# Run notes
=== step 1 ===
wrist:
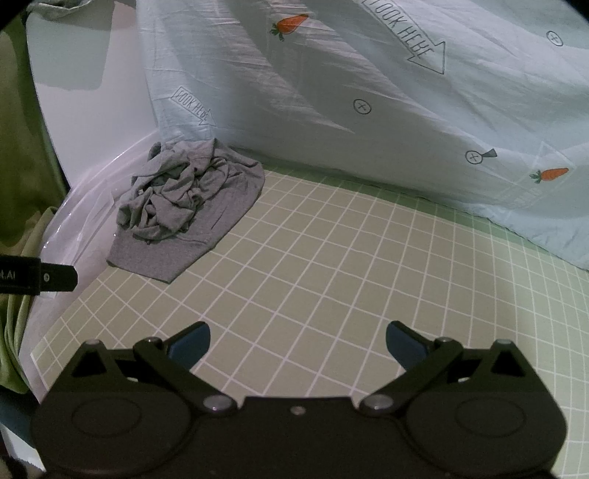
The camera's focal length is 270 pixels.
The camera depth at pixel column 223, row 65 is 42.7 centimetres.
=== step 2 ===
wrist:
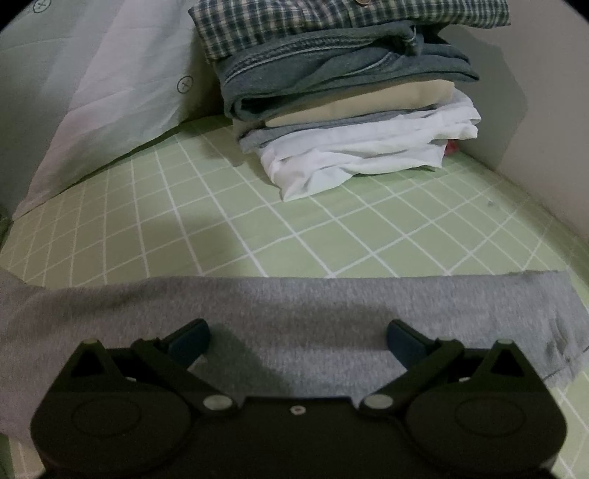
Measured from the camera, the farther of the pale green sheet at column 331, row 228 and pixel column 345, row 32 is the pale green sheet at column 331, row 228.
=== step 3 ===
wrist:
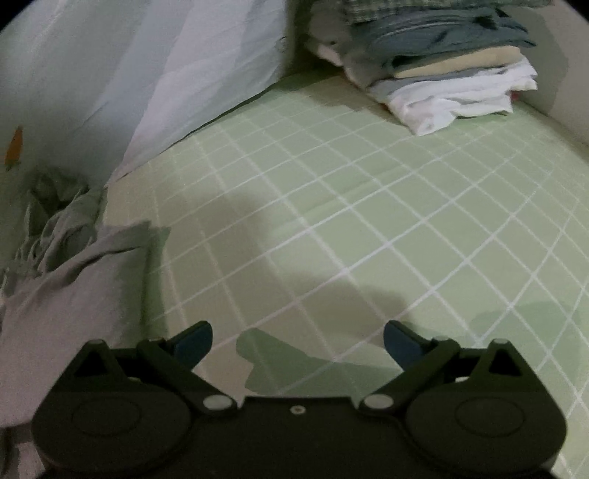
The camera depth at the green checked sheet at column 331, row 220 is 21.1 centimetres.
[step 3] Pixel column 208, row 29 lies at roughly 25.7 centimetres from the camera.
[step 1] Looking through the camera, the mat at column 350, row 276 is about 35.5 centimetres away.
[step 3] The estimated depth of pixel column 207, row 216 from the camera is 24.2 centimetres.
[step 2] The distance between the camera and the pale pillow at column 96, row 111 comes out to 25.0 centimetres.
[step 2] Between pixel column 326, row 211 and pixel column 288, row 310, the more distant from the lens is pixel column 326, row 211.
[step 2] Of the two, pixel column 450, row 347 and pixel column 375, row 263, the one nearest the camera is pixel column 450, row 347.
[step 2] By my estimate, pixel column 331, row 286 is 17.6 centimetres from the camera.
